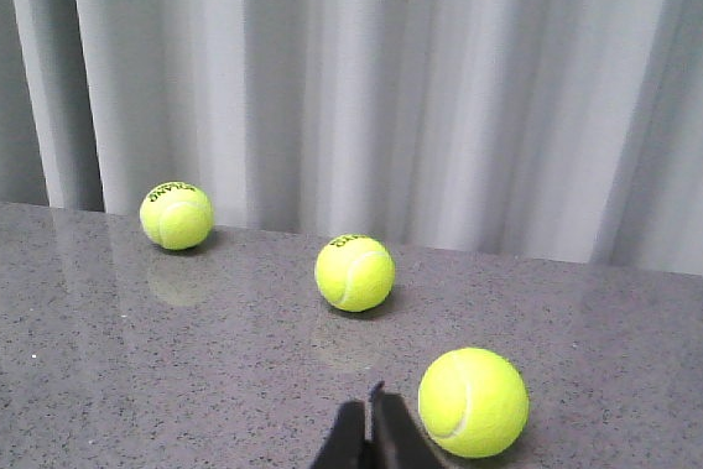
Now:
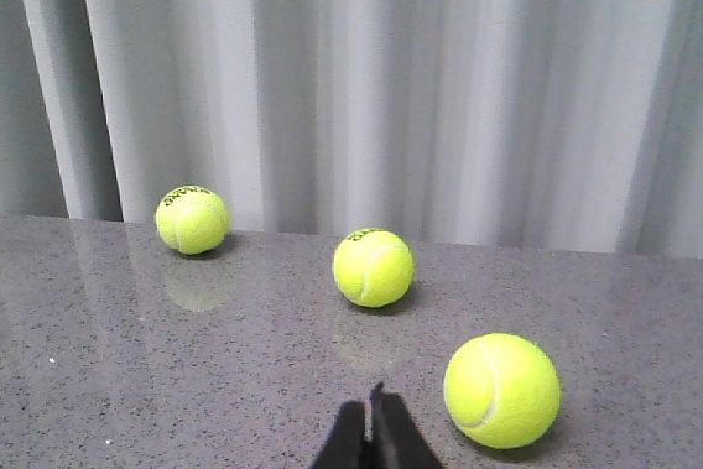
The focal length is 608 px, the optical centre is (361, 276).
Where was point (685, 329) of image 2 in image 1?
[649, 343]
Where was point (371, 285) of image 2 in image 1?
[353, 291]
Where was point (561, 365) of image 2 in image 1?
[531, 375]
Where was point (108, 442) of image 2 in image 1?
[90, 442]
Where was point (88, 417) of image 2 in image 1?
[70, 416]
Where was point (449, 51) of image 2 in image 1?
[436, 59]
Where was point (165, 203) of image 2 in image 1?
[150, 199]
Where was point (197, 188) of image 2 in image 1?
[182, 185]
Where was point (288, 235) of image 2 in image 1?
[272, 233]
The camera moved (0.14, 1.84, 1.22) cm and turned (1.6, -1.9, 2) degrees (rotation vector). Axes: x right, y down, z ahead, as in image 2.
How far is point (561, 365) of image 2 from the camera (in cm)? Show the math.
In image 1: (531, 375)
Lens distortion: small
Corrected for the turn = (531, 375) rotated by (-1.6, 1.9, -2) degrees = (558, 387)
Shift in y = 387 - 365 = 22 px
Pixels from centre = 387 - 276 = 111 px
Depth = (focal length * move down - pixels from centre * move ahead) / shift = (608 * 1.84 - 111 * 1.22) / 22 = (1118.72 - 135.42) / 22 = 983.3 / 22 = 44.7 cm
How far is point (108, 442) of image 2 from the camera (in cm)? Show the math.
In image 1: (90, 442)
Lens distortion: small
Corrected for the turn = (90, 442) rotated by (-1.6, 1.9, -2) degrees = (118, 467)
Shift in y = 467 - 442 = 25 px
Pixels from centre = 467 - 276 = 191 px
Depth = (focal length * move down - pixels from centre * move ahead) / shift = (608 * 1.84 - 191 * 1.22) / 25 = (1118.72 - 233.02) / 25 = 885.7 / 25 = 35.4 cm
